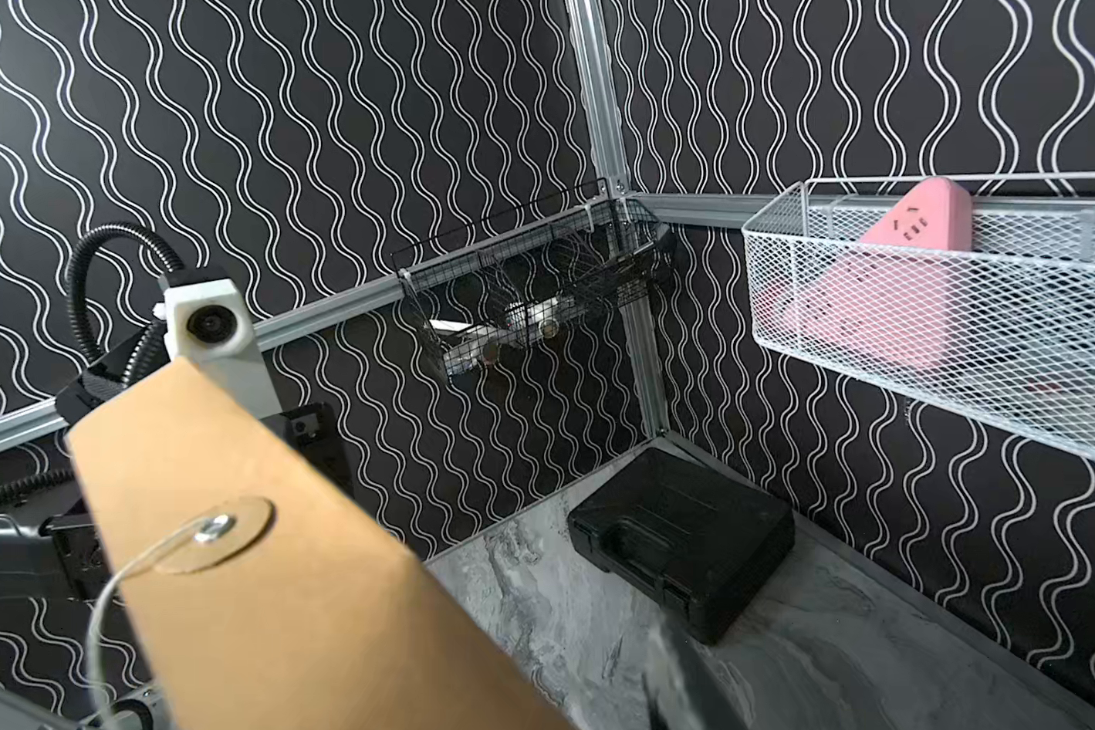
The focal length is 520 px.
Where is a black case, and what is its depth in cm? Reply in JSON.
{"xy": [680, 528], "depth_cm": 64.6}
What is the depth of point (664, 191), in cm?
77.0
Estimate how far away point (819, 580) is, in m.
0.608
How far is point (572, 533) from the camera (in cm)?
71.6
